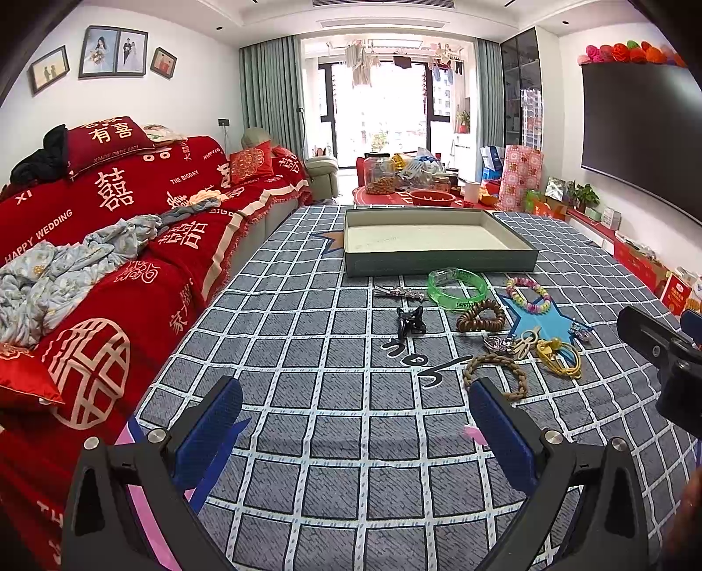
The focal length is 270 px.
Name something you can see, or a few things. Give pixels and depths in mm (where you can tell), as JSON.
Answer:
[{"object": "yellow cord", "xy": [560, 358]}, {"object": "brown bead coil", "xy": [481, 316], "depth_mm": 272}, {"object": "shallow grey-green tray", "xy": [439, 263], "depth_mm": 341}, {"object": "green bangle", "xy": [459, 287]}, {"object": "red-covered sofa", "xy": [80, 199]}, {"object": "cluttered low table", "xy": [417, 184]}]

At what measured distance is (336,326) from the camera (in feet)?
0.893

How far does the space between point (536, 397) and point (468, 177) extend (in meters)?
4.020

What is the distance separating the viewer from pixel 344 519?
4.74 inches

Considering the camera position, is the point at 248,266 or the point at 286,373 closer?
the point at 286,373

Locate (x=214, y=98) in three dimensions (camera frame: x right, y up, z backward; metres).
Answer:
(-1.499, 2.163, -2.008)

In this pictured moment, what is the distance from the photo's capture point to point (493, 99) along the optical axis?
2394 mm

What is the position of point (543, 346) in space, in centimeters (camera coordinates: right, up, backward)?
(18.5, -4.5, -21.6)

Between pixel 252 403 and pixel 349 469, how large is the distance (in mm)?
95

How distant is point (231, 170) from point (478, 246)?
225.9 cm

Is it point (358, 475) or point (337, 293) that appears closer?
point (358, 475)

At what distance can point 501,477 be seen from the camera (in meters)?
0.129

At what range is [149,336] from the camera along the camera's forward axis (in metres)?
0.605

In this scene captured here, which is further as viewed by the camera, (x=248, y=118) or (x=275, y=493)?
(x=248, y=118)

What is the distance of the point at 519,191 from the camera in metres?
2.198

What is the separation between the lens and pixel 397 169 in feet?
5.044

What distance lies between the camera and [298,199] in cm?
230.4

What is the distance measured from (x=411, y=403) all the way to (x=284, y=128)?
3.633 m
